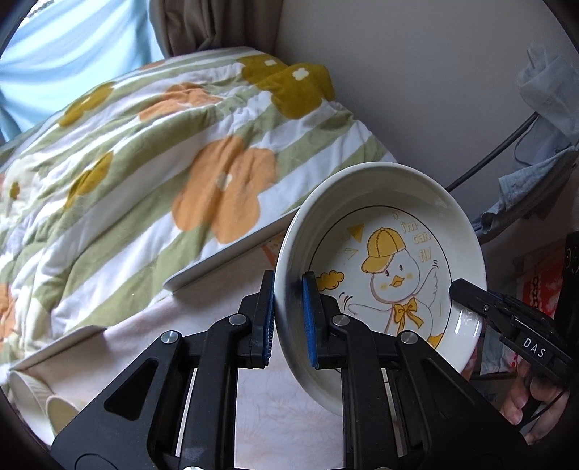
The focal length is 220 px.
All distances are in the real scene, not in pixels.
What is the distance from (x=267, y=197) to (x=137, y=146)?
12.63 inches

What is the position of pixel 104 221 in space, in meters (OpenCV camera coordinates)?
(-0.396, 0.002, 0.353)

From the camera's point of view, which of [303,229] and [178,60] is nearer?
[303,229]

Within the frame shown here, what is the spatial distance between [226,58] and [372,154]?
692 millimetres

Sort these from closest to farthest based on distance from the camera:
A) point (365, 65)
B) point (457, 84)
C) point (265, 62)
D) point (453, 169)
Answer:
point (457, 84) < point (453, 169) < point (365, 65) < point (265, 62)

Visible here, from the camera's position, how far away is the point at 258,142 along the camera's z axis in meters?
0.54

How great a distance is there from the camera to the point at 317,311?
0.275 feet

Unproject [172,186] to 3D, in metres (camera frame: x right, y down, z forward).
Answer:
(-0.266, -0.079, 0.454)

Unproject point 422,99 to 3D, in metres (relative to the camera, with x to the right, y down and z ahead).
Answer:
(0.425, -0.387, 0.540)

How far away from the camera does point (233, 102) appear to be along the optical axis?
0.57 m

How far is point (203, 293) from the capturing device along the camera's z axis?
0.21 metres

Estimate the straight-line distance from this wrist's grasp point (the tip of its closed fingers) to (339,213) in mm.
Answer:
54

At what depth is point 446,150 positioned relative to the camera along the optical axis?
1.842ft

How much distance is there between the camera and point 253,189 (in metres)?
0.49

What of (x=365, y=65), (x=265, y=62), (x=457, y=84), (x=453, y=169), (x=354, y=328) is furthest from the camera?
(x=265, y=62)

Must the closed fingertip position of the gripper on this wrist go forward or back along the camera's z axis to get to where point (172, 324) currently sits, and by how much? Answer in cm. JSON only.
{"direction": "forward", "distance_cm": 6.0}

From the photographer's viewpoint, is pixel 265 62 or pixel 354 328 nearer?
pixel 354 328

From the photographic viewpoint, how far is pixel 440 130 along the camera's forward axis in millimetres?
545

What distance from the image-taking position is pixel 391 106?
648 mm

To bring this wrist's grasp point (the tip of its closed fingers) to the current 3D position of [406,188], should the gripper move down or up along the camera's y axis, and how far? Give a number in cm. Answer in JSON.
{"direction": "up", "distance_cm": 5.9}

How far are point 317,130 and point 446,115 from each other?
1.369 feet

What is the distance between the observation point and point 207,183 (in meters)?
0.47

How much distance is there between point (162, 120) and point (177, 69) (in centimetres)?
39.0

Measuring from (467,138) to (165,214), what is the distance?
0.84m

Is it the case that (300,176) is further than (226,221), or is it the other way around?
(300,176)

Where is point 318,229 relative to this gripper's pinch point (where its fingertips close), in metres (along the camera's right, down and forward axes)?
(0.019, -0.030, 0.007)

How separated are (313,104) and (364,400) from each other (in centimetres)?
65.5
